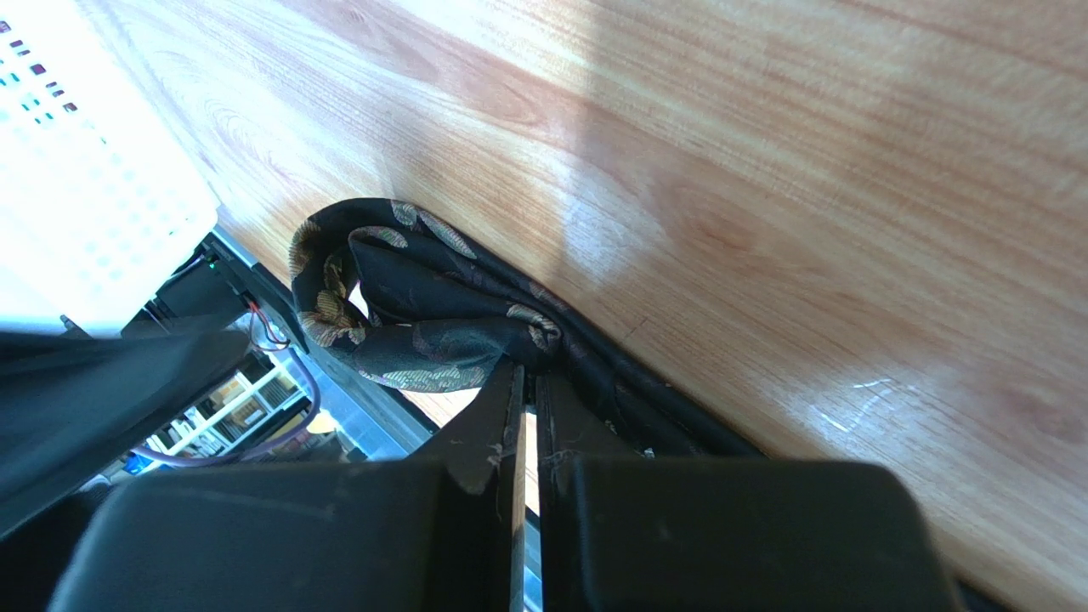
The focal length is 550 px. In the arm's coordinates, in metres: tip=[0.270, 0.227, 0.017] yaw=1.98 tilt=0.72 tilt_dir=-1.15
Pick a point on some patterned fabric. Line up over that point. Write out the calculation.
Patterned fabric: pixel (462, 313)
Where the gripper would land: (553, 349)
Error right in the picture ~ -0.021 m
Error up in the picture ~ 0.011 m
Picture right, in the arm's axes = (cos(yaw), sin(yaw)) = (cos(1.98), sin(1.98)) = (-0.398, 0.917)
Picture up, in the arm's axes = (-sin(yaw), cos(yaw)) = (-0.917, -0.398)
Move = error right * picture right + error up * picture up = -0.021 * (-0.398, 0.917) + 0.011 * (-0.917, -0.398) = (-0.002, -0.024) m
Target = tip + move = (0.270, 0.227) + (-0.002, -0.024) = (0.268, 0.203) m
Distance to move = sqrt((-0.002)**2 + (-0.024)**2) = 0.024 m
Lined up already (within 0.02 m)? 0.024 >= 0.02, so no
